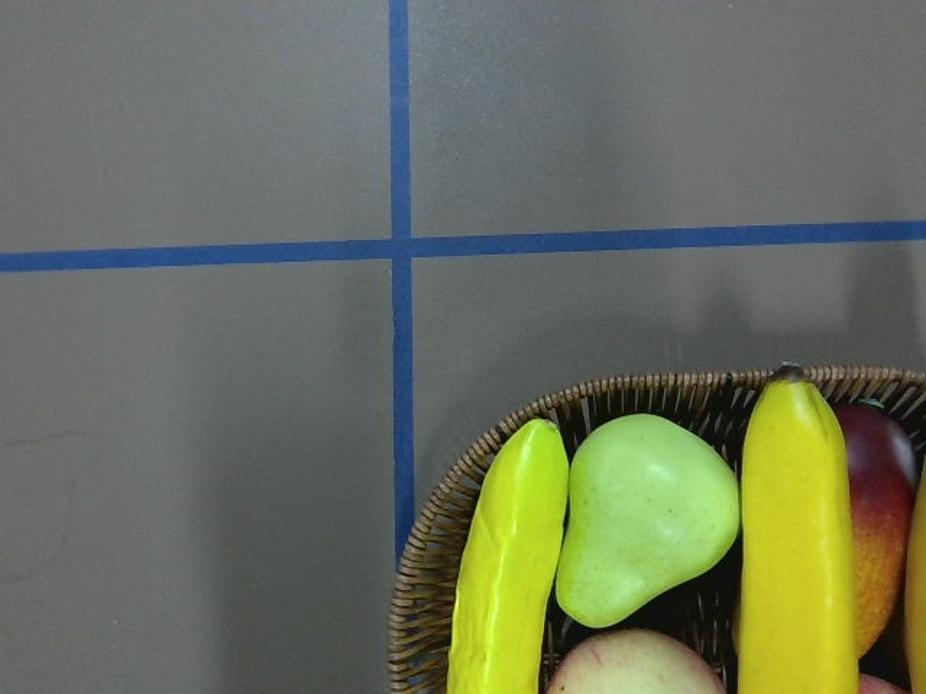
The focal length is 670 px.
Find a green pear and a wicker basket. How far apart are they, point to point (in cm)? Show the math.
Green pear: pixel (654, 495), depth: about 25.3 cm
Wicker basket: pixel (712, 404), depth: about 30.4 cm
Difference in the image plane: about 5.1 cm
Depth difference = 30.4 - 25.3 = 5.1 cm
Total distance = sqrt(difference in the image plane^2 + depth difference^2) = sqrt(5.1^2 + 5.1^2) = 7.2 cm
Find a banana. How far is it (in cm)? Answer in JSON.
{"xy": [799, 560], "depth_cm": 23.8}
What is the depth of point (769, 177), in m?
0.344
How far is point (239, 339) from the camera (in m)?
0.344
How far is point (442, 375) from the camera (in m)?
0.340
